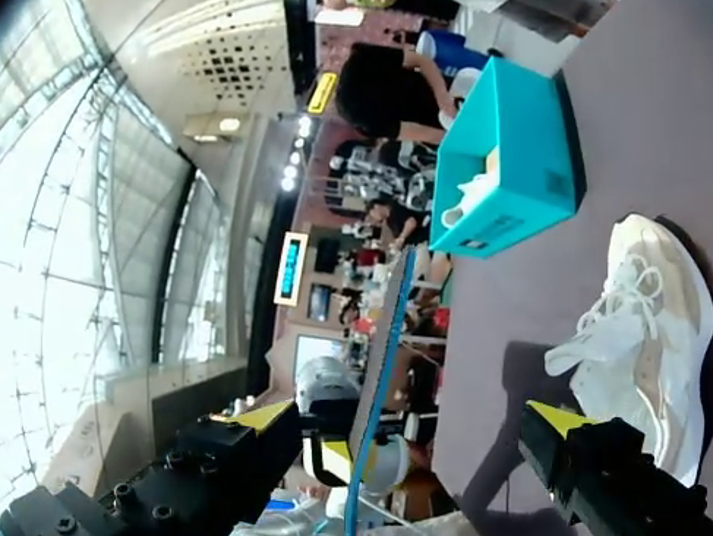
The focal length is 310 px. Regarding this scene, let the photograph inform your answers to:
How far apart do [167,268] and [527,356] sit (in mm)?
7014

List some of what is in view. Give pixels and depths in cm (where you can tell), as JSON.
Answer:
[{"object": "shoe", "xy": [650, 339], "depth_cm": 14.3}, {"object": "insole", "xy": [378, 372]}]

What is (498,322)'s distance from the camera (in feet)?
1.934

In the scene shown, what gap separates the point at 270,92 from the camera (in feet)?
19.183

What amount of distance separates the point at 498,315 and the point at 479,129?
445 millimetres

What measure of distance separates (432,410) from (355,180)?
143.53 inches

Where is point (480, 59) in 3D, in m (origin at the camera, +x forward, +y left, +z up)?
(2.495, -1.162, 2.227)

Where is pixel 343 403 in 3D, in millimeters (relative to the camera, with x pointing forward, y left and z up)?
(325, 19, -151)

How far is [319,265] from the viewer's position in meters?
6.410

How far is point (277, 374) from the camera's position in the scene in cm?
656.9

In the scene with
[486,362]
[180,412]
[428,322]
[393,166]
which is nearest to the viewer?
[486,362]

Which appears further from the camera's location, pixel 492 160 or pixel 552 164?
pixel 492 160

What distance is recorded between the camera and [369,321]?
2.826 m

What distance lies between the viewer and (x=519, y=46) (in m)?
1.840

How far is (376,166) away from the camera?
4.298 meters

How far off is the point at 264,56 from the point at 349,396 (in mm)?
6856

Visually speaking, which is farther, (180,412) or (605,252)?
(180,412)

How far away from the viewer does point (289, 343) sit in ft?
21.482
